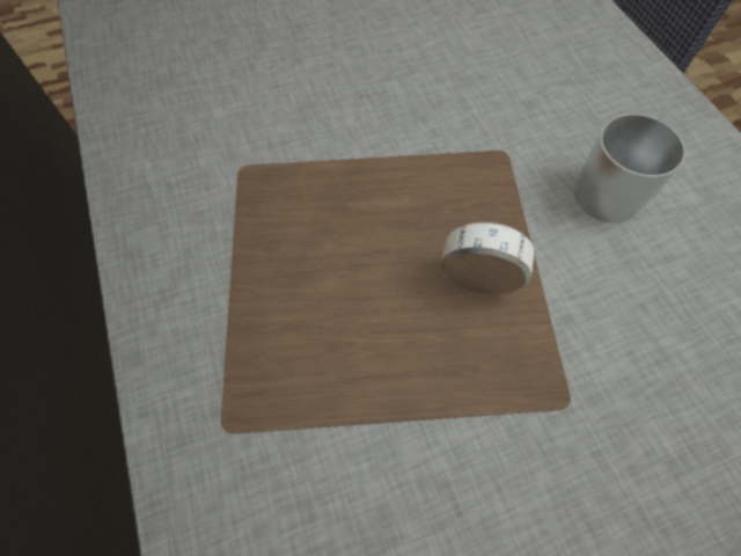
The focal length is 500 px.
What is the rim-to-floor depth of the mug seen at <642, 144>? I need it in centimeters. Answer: 7.9
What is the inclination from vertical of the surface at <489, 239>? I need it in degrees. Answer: 82
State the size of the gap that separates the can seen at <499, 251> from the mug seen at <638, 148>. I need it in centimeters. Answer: 11.4
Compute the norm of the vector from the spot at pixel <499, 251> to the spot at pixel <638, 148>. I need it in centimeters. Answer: 24.0
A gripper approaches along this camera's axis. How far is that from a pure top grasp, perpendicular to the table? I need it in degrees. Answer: 27
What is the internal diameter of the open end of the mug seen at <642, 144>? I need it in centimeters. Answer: 7.8
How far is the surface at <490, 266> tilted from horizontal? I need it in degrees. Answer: 90
